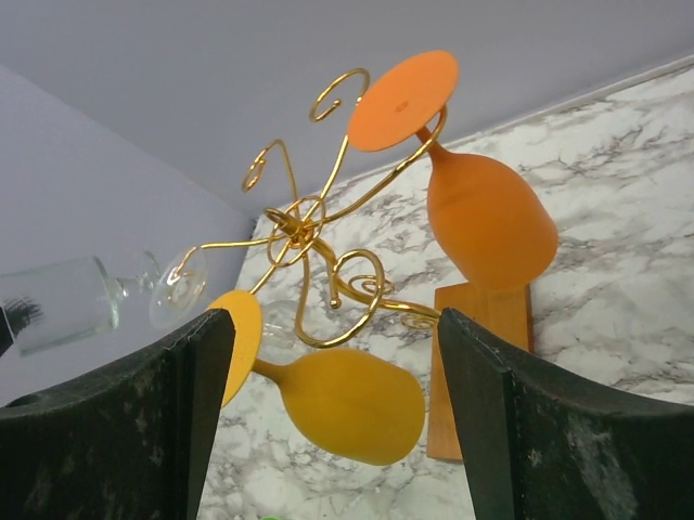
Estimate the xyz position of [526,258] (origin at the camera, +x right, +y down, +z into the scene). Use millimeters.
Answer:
(125, -3, 302)

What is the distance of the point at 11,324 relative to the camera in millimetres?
335

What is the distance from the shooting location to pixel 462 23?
1.793ft

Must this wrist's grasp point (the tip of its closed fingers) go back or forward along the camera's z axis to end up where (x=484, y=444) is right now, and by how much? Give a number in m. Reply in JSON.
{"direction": "back", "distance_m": 0.051}

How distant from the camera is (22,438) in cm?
5.4

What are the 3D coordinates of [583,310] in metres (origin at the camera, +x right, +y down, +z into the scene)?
(0.255, 0.052, 0.460)

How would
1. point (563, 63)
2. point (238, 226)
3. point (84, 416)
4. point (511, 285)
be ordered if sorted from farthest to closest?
1. point (238, 226)
2. point (563, 63)
3. point (511, 285)
4. point (84, 416)

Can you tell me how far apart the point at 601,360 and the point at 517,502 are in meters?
0.415

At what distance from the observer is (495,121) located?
2.210 ft

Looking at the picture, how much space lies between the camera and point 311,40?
23.91 inches

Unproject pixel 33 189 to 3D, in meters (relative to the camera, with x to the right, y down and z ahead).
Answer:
(-0.570, -0.133, 0.754)

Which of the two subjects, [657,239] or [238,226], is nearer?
[657,239]

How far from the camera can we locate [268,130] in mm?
798

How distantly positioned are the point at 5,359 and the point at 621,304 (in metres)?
0.888

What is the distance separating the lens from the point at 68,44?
69.0 centimetres

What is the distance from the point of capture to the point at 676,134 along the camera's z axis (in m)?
0.481

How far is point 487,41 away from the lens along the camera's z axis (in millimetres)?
563

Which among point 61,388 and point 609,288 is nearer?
point 61,388

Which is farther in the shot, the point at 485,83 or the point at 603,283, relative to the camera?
the point at 485,83

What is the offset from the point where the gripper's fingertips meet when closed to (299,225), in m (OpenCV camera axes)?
(-0.029, -0.045, 0.142)

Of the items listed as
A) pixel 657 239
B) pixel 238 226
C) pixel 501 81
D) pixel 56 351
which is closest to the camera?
pixel 657 239

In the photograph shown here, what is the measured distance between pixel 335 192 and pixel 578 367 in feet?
1.908

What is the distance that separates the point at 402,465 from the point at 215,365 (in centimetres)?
45.4

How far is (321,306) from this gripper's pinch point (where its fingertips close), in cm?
60.3

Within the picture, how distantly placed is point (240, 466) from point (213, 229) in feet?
1.798

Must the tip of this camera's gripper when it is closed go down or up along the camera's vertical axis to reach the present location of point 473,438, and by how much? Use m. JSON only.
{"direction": "down", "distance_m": 0.025}

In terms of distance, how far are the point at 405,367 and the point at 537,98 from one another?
0.440 m
